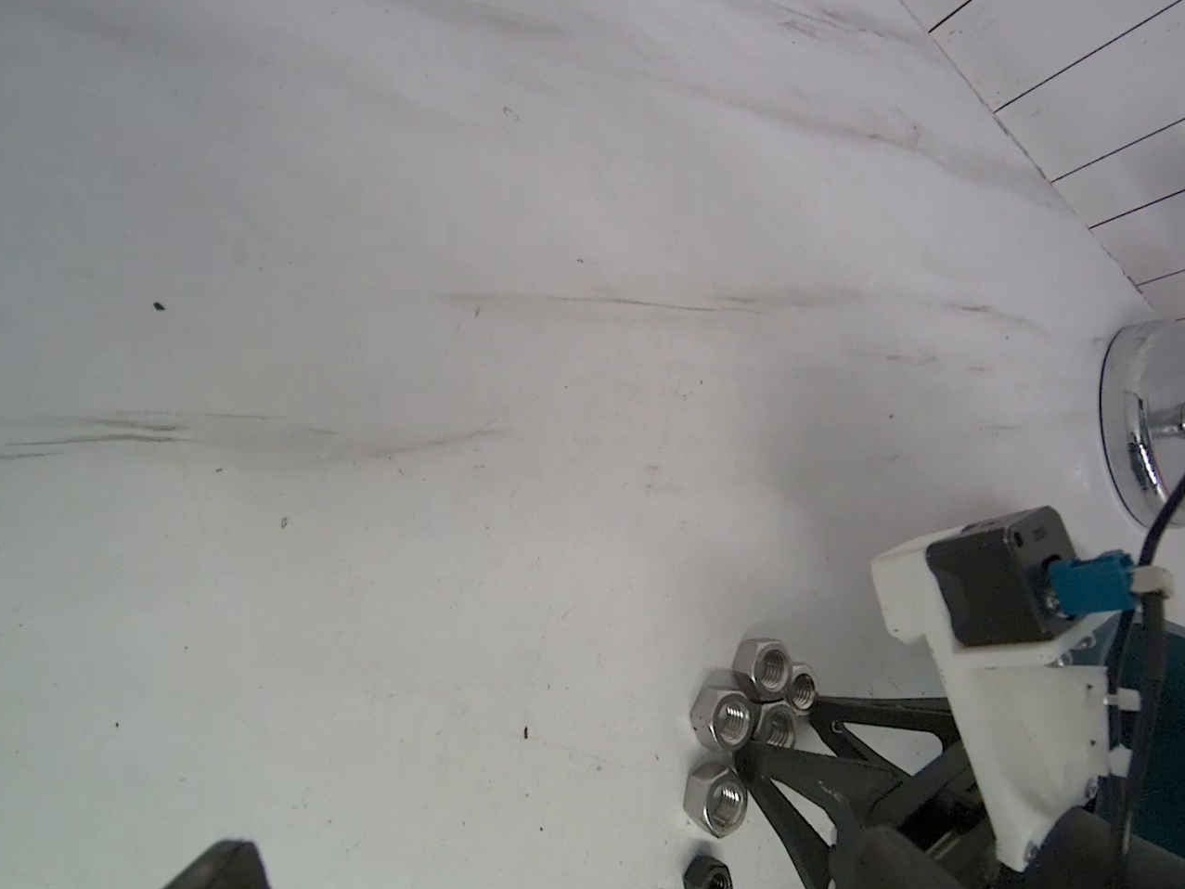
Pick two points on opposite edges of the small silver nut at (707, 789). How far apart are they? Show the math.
Physical size ≈ 2.9 cm
Opposite edges: (690, 772), (740, 822)
Apparent size = sqrt((740 - 690)^2 + (822 - 772)^2) = 71 px
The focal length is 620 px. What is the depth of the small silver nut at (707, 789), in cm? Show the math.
Depth = focal length * physical size / apparent size = 620 * 2.9 / 71 = 25.3 cm
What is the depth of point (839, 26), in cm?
34.4
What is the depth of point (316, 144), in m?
0.210
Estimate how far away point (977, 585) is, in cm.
18.2
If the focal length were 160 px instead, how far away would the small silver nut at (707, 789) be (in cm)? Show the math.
Depth = focal length * physical size / apparent size = 160 * 2.9 / 71 = 6.5 cm
